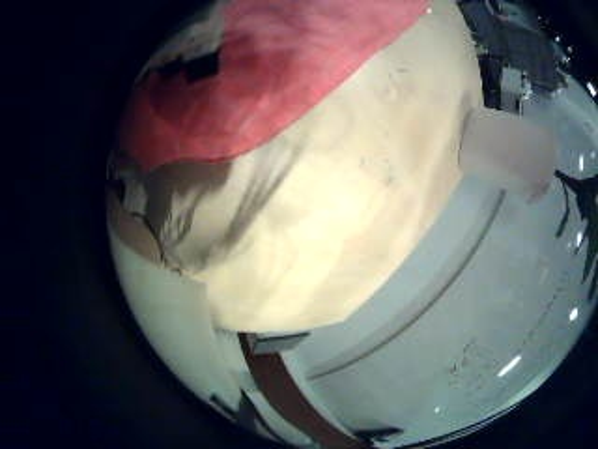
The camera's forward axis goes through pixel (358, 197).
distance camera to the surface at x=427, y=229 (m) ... 0.341
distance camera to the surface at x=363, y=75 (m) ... 0.092
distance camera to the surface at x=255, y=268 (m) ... 0.111
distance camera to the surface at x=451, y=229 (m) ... 0.674
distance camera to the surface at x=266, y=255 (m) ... 0.113
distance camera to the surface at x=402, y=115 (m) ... 0.133
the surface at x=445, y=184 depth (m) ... 0.288
